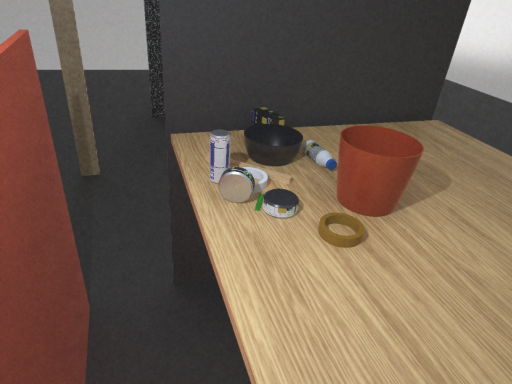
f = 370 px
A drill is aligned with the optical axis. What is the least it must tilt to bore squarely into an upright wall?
Approximately 31°.
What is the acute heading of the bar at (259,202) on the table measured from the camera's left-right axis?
Approximately 81°.
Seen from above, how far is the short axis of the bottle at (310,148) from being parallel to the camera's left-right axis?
Approximately 27°.
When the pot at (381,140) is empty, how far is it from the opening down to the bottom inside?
Approximately 0.163m.
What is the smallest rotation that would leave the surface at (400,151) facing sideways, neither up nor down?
Approximately 6°.
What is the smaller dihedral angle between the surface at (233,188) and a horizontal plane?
Approximately 90°.
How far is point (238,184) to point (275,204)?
Approximately 0.100m.
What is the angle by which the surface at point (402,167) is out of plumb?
Approximately 5°.
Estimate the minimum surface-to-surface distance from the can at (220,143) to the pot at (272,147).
Approximately 0.109m.
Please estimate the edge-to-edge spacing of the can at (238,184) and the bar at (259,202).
Approximately 0.022m.
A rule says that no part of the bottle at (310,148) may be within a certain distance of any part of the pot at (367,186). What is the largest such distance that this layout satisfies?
Approximately 0.076m.
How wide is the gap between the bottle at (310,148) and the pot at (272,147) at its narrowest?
Approximately 0.017m.
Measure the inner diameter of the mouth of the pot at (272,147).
Approximately 0.170m.
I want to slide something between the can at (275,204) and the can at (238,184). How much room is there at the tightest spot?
Approximately 0.026m.
